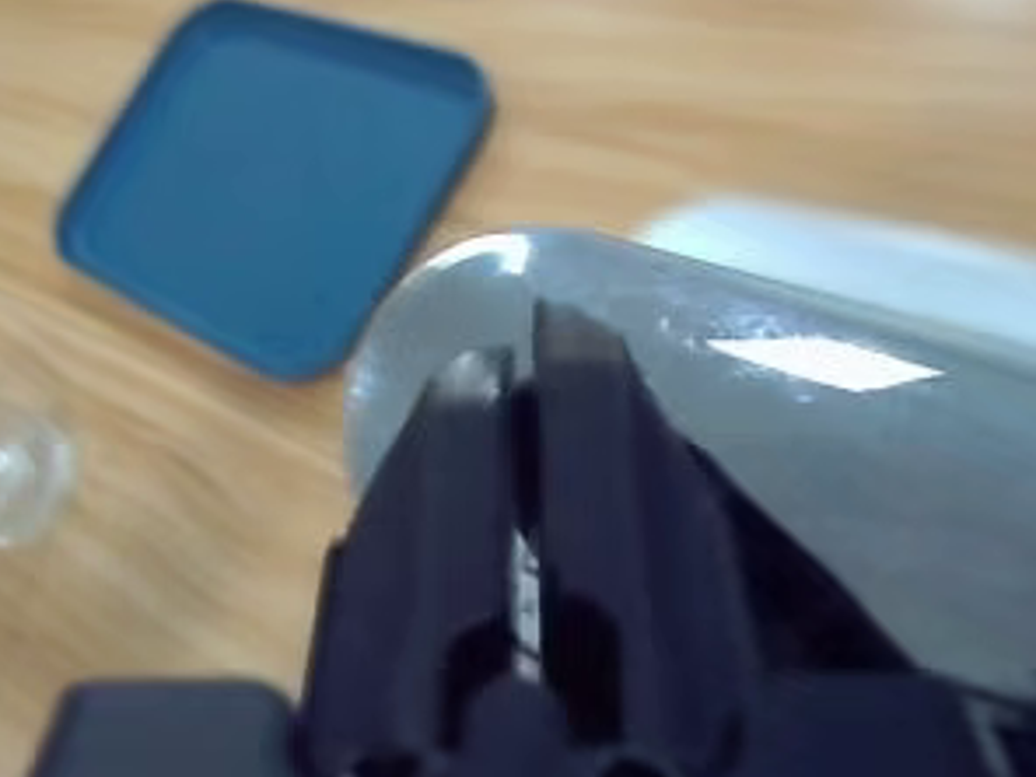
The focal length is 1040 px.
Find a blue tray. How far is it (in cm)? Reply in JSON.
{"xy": [285, 159], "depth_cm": 49.6}
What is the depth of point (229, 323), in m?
0.475
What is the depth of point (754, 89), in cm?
38.9
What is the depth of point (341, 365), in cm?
43.8
